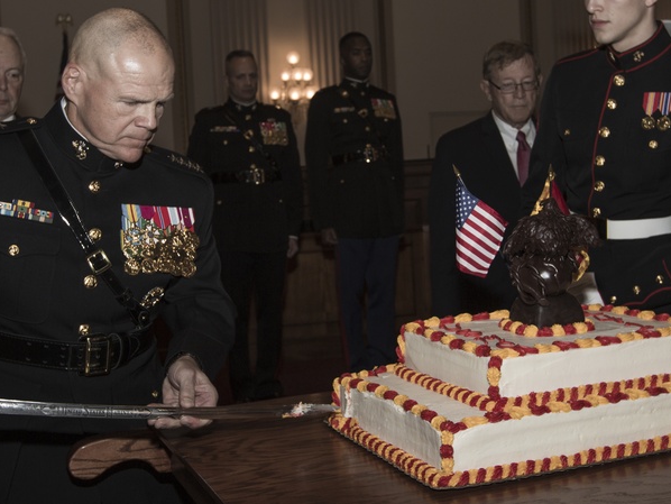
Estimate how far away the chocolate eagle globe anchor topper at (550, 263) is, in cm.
161.2
